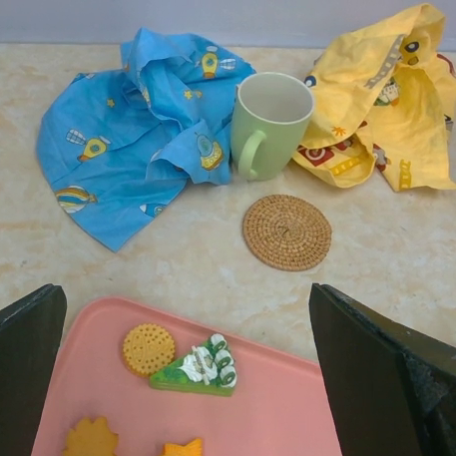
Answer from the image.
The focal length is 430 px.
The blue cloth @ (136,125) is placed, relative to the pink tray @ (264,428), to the left in this shot.
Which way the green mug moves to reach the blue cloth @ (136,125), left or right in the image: left.
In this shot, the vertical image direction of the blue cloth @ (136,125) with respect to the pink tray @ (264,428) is up.
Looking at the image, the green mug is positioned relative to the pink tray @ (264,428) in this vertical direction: up.
